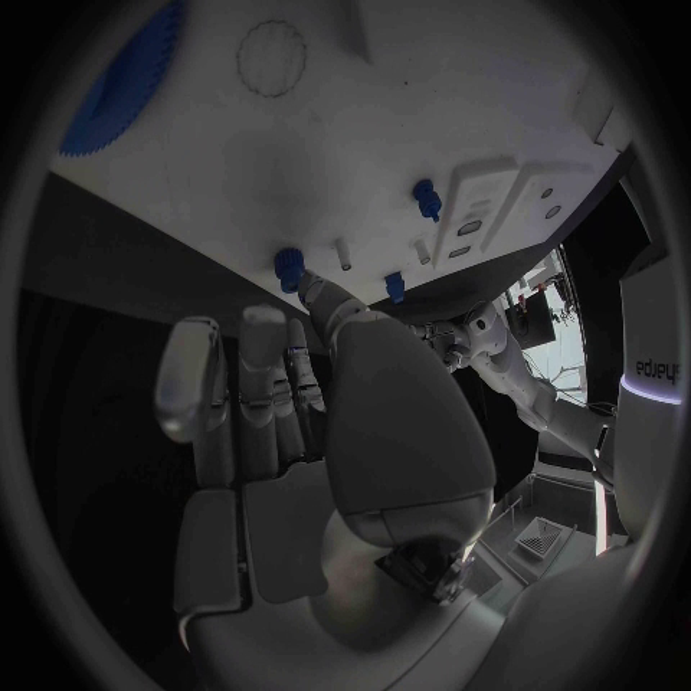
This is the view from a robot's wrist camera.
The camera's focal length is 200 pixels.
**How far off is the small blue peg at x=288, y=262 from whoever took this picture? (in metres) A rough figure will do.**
roughly 0.12 m

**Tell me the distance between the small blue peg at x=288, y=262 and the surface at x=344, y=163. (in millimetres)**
roughly 63 mm

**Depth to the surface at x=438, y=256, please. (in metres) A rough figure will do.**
roughly 0.17 m

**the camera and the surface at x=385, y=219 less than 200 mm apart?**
yes

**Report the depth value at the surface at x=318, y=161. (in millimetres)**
roughly 76 mm

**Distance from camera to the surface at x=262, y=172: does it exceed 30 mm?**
yes

